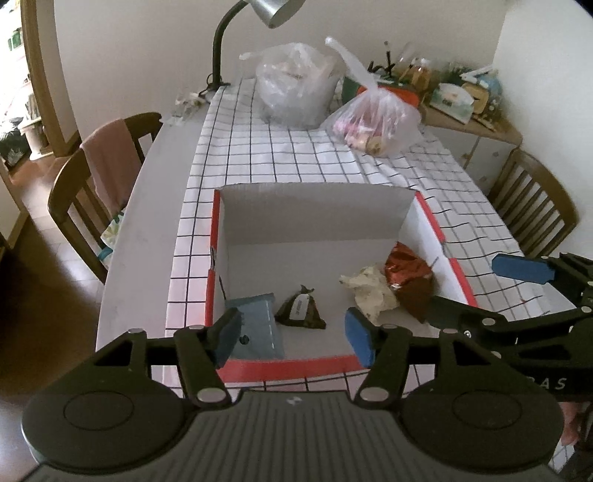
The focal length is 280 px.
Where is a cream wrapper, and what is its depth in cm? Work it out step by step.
Pixel: (368, 291)
Edges: (355, 302), (386, 281)
Apparent size = sqrt((386 - 355)^2 + (302 - 281)^2) = 37 px
True size: about 4.8 cm
Depth = focal length * true size / apparent size = 280 * 4.8 / 37 = 36.3 cm
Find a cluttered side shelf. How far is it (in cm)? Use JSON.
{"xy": [463, 99], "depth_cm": 77.2}
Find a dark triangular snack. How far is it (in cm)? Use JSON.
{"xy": [301, 307], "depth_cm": 31.6}
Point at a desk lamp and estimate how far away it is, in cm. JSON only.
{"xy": [273, 9], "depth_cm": 48.0}
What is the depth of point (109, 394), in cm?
5.1
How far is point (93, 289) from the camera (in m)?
1.142
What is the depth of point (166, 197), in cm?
46.8
